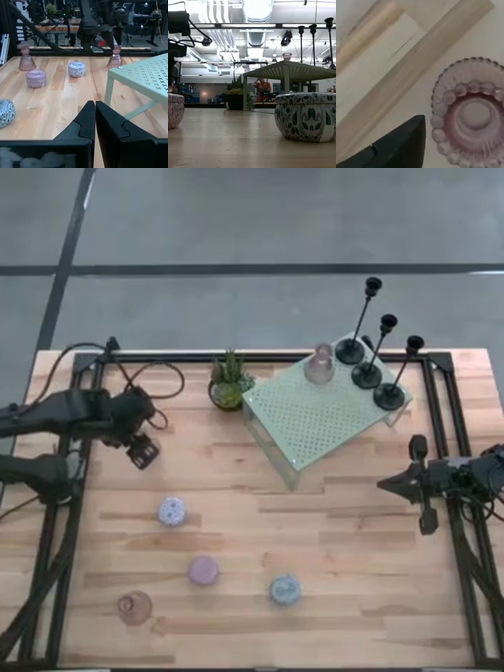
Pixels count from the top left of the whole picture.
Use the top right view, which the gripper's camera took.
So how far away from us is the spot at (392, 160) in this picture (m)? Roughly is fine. 0.07m
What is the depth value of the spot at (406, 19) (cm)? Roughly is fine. 19cm
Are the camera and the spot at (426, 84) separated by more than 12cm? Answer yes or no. yes
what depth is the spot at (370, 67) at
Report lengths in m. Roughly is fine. 0.20m
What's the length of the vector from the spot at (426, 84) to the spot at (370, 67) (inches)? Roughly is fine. 2in
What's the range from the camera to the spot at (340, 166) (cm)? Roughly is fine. 7cm
